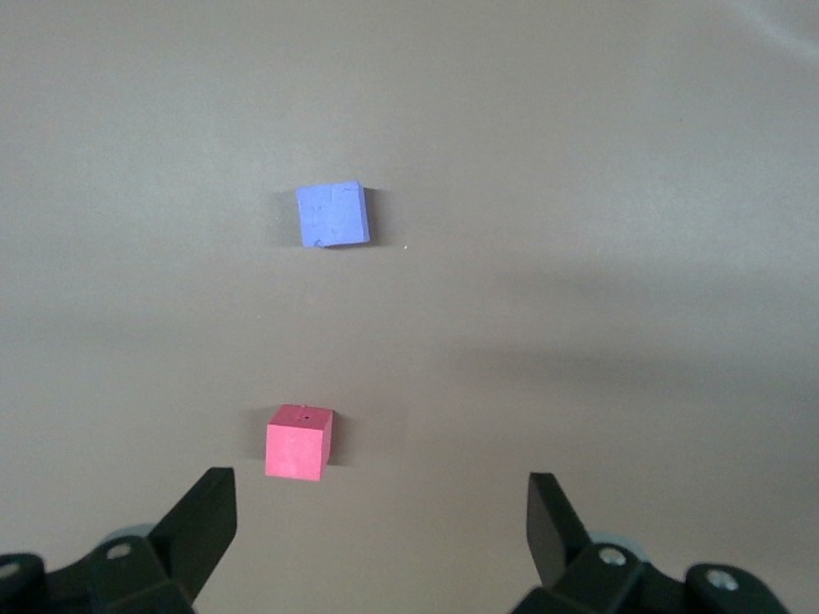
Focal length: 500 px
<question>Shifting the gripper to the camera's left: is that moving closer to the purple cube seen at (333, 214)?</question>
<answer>yes</answer>
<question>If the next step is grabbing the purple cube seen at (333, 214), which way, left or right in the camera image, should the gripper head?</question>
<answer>left</answer>
